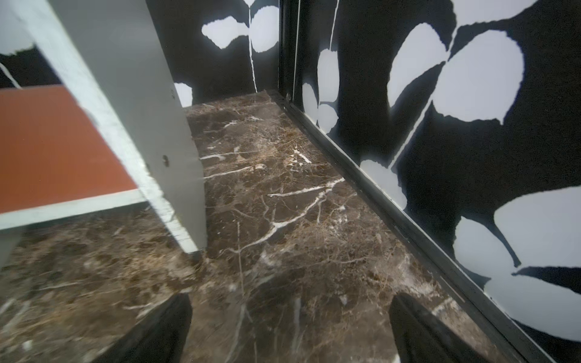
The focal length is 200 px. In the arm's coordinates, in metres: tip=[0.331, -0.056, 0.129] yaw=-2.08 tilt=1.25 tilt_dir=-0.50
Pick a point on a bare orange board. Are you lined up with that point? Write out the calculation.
Bare orange board: at (59, 164)
Where the gripper would land if it went straight down: (289, 349)
Error right in the picture ≈ -0.150 m
Error up in the picture ≈ 0.070 m
Picture right, in the arm's axes = (cos(yaw), sin(yaw)) = (cos(-2.08), sin(-2.08)) = (-0.487, -0.873)
Picture up, in the arm's axes = (-sin(yaw), cos(yaw)) = (0.873, -0.487)
Move = error right * picture right + error up * picture up = -0.150 * (-0.487, -0.873) + 0.070 * (0.873, -0.487) = (0.134, 0.097) m
Goal = tip + move = (0.331, -0.056) + (0.134, 0.097) = (0.465, 0.041) m
Length of the move = sqrt(0.134^2 + 0.097^2) = 0.165 m
Lined up (within 0.02 m)? 0.165 >= 0.02, so no
